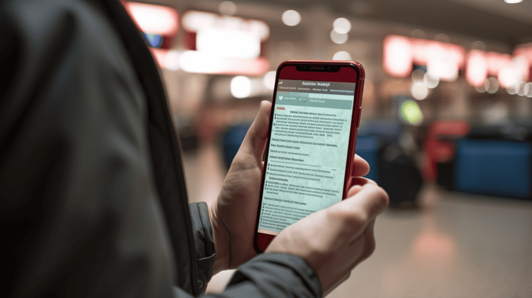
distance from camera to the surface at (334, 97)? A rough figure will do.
309 mm
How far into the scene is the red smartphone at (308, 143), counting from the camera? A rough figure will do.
302 mm
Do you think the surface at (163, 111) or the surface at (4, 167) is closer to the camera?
the surface at (4, 167)
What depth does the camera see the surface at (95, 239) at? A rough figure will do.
164 mm
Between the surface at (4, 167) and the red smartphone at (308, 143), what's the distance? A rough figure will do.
192 mm
